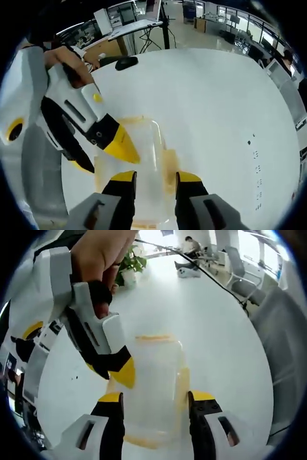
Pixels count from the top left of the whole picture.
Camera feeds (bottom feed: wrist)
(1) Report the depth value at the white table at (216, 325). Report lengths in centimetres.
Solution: Around 24.2 cm.
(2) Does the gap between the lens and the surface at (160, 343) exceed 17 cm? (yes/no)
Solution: yes
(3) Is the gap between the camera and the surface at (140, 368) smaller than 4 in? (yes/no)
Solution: no
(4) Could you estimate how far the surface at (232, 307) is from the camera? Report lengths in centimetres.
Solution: The depth is 26.6 cm.
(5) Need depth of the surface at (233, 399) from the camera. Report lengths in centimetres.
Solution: Estimated at 13.8 cm.
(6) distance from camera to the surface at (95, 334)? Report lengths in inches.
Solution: The camera is 2.8 in from the surface at (95, 334).
